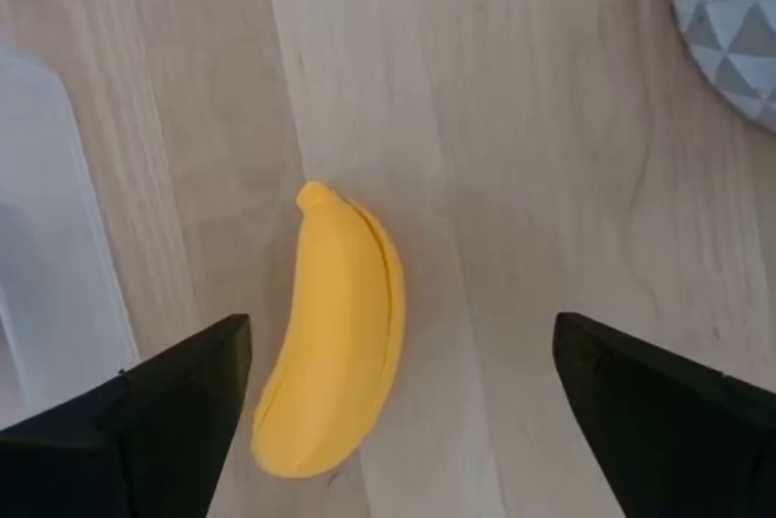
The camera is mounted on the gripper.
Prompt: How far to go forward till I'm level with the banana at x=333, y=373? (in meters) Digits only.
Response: 0.024

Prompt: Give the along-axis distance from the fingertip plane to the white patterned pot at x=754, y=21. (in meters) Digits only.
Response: 0.038

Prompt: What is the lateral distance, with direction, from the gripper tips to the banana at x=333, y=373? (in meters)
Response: 0.017 to the left

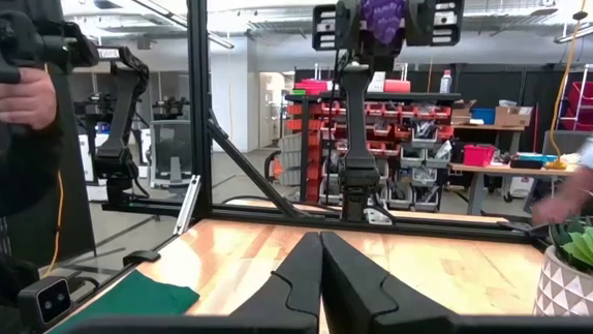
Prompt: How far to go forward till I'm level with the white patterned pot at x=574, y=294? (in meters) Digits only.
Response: 0.148

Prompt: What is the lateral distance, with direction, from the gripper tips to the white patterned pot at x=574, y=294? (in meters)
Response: 0.246 to the right

